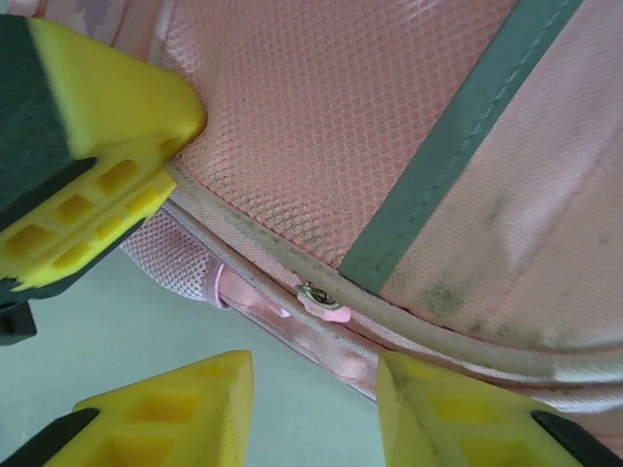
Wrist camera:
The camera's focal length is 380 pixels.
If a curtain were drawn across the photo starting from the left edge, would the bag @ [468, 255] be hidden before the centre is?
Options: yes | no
no

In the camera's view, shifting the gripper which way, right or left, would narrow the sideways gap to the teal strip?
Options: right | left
right

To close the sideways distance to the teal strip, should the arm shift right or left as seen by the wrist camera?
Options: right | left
right

